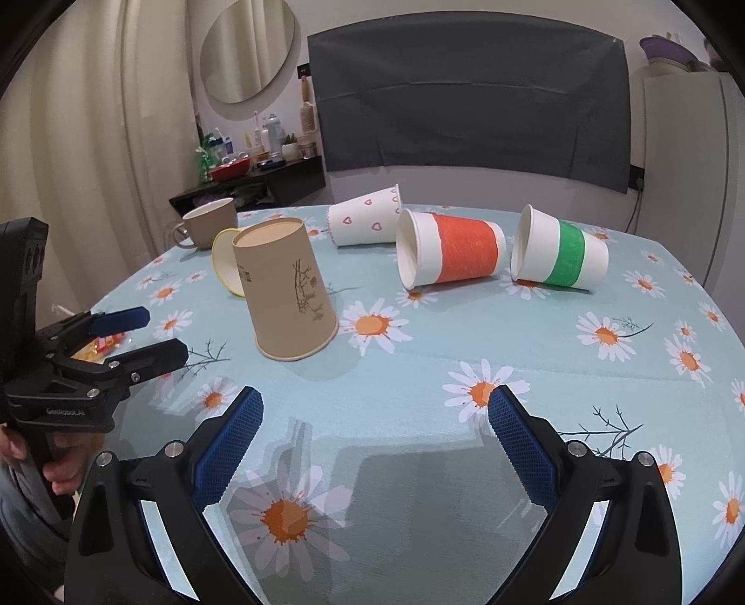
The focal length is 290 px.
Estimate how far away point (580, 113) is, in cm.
56.7
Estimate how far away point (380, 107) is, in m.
0.82
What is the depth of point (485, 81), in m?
0.64
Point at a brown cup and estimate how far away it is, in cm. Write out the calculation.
Location: (293, 318)
Endpoints: (246, 302), (321, 276)
Size in the image = √((321 − 246)² + (302 − 276)²) = 79 px
Actual size ≈ 5.5 cm
Distance from the camera = focal length × actual size / size in the image = 290 × 5.5 / 79 = 20.2 cm
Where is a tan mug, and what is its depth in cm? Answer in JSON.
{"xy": [205, 221], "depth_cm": 39.6}
